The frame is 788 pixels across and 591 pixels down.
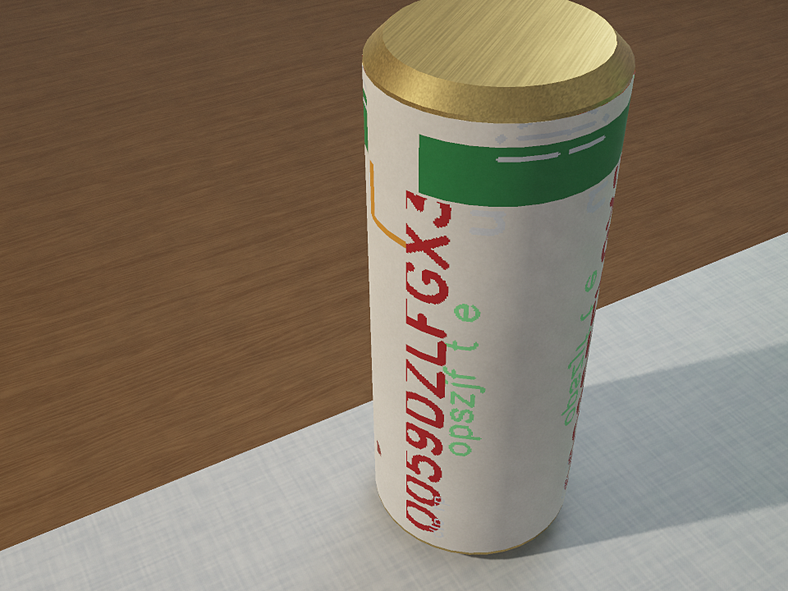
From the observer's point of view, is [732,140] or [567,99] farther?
[732,140]

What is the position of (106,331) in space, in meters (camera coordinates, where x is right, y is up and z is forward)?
(-0.516, -0.064, 1.701)

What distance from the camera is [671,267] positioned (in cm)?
183.2

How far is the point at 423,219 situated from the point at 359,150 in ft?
6.65

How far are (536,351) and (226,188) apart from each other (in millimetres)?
1918

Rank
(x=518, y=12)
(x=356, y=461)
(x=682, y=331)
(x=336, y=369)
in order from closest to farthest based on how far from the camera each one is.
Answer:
(x=518, y=12)
(x=356, y=461)
(x=682, y=331)
(x=336, y=369)

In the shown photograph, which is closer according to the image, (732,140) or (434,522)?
(434,522)

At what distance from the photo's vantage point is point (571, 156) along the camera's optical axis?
173 mm

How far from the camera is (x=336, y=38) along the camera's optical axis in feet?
8.73

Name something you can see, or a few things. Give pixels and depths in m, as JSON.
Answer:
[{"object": "can", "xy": [486, 255], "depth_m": 0.184}]

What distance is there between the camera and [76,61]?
100.71 inches

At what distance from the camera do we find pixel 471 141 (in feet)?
0.56

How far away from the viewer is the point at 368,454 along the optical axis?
0.909 ft

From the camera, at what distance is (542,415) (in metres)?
0.22

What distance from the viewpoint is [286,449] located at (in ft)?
0.91

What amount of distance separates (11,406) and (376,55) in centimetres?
152.9

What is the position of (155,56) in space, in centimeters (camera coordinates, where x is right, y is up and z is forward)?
(-64.9, 65.1, 258.1)

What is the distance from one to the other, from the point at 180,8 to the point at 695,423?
9.180 feet
